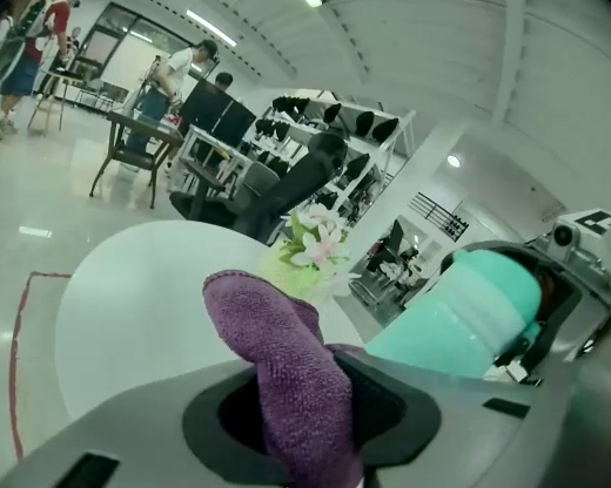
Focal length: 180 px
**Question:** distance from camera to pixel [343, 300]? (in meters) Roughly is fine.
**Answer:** Roughly 1.84 meters from the viewpoint.

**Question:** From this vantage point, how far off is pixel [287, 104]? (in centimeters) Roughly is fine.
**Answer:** 204 centimeters.

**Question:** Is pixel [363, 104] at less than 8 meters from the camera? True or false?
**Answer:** True

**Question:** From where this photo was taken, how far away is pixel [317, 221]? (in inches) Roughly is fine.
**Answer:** I'd estimate 13 inches.

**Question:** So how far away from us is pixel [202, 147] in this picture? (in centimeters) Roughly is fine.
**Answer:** 198 centimeters or so.

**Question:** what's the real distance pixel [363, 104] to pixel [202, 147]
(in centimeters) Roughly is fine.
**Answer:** 586 centimeters or so.

